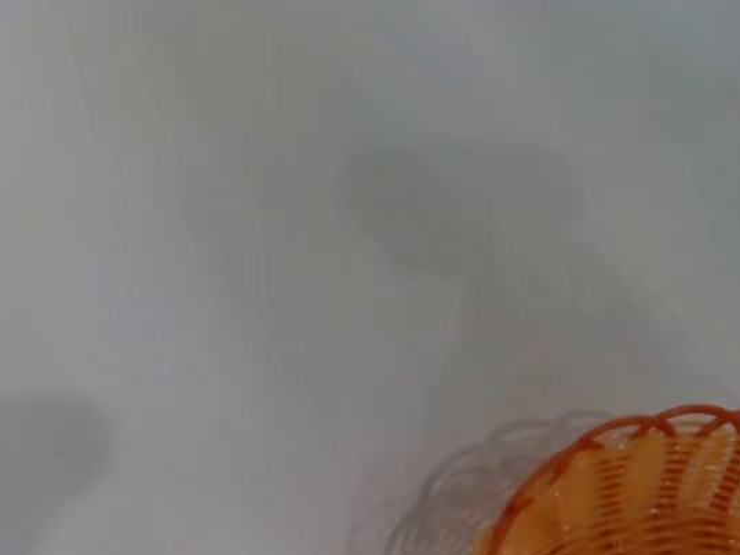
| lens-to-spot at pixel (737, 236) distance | 40.1 cm. |
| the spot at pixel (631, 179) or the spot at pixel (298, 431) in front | The spot at pixel (298, 431). |
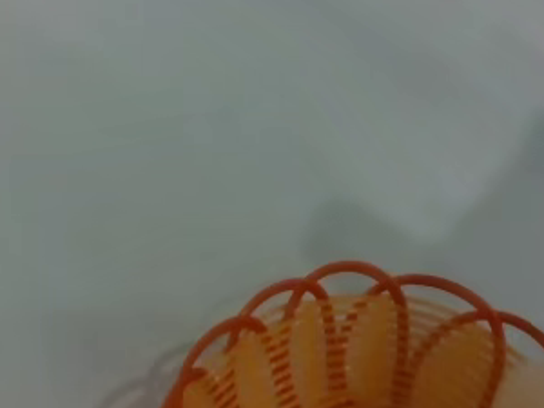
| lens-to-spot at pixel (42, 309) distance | 35.1 cm. |
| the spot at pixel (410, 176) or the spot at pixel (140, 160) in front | The spot at pixel (140, 160). |
